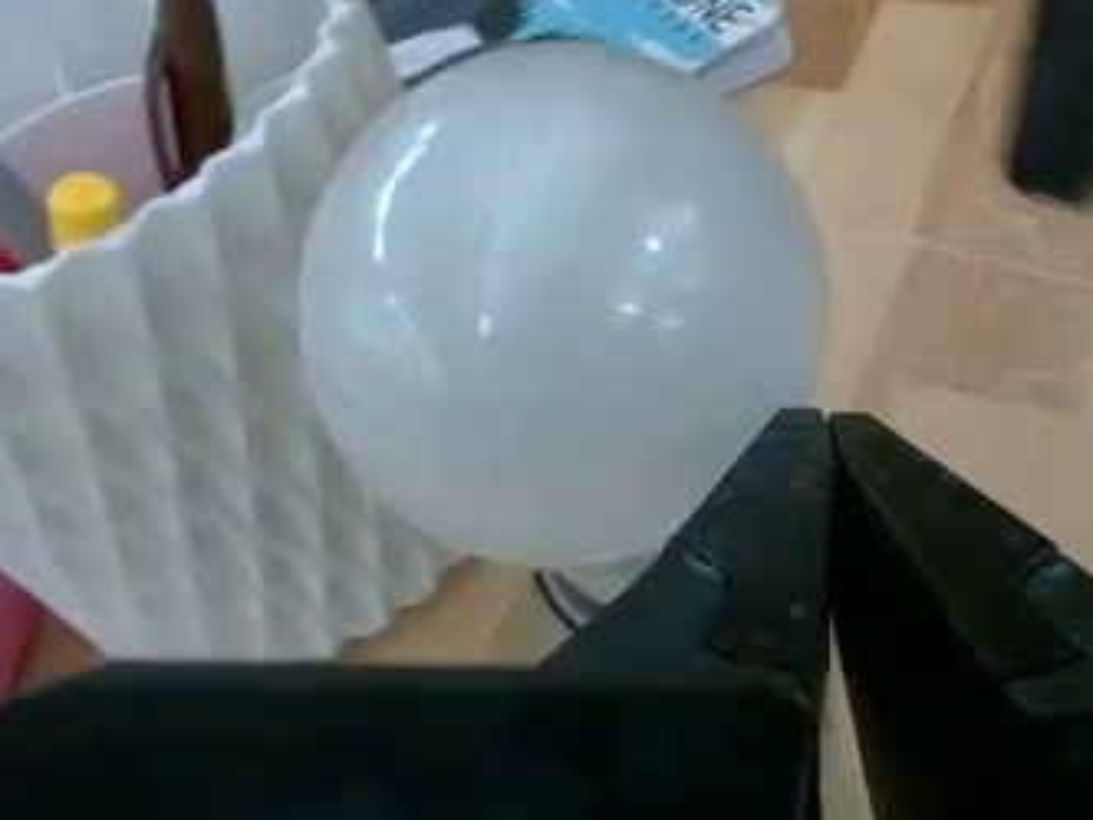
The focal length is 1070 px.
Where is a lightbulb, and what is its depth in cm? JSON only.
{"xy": [564, 291], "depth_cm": 10.5}
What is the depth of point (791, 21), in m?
0.37
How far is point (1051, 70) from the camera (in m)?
0.11
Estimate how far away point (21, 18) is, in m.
0.22
